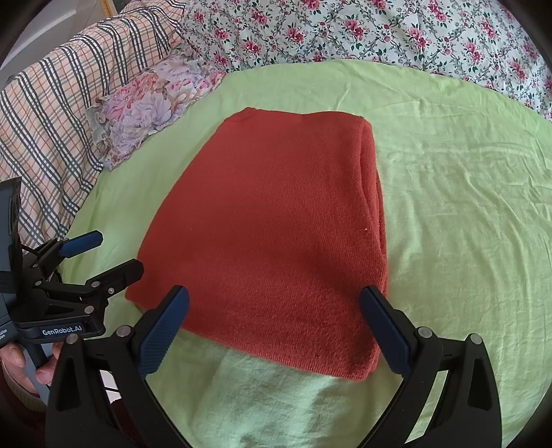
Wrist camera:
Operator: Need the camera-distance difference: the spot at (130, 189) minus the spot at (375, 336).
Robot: 27.7 centimetres
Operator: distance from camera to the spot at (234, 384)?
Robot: 13.0 centimetres
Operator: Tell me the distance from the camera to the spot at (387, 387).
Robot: 10.3 centimetres
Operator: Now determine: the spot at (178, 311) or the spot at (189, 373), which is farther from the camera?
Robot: the spot at (189, 373)
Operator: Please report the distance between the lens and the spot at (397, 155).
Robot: 23.7 centimetres
